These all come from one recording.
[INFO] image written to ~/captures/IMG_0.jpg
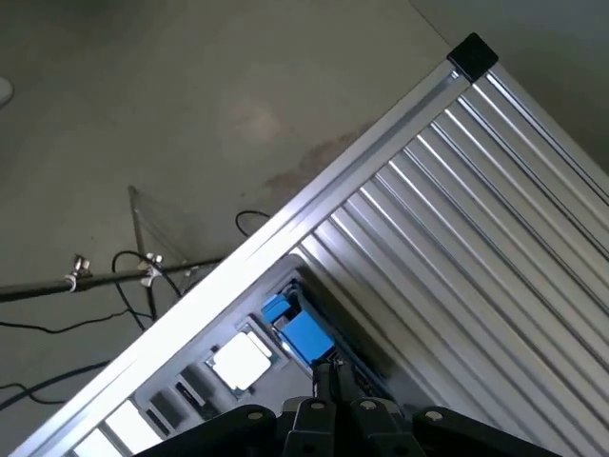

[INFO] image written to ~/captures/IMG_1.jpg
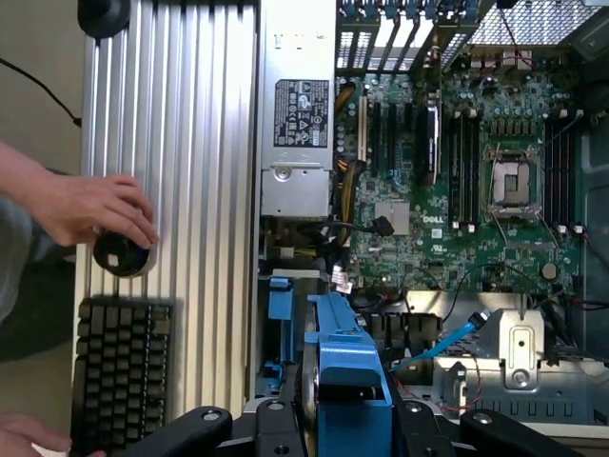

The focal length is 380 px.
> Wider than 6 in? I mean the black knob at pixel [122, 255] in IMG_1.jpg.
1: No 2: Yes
1: No
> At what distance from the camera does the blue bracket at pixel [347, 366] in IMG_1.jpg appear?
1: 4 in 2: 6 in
1: 4 in
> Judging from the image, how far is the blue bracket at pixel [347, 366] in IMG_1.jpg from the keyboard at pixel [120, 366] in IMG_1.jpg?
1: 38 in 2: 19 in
2: 19 in
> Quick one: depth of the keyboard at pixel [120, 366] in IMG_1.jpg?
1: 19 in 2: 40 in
1: 19 in
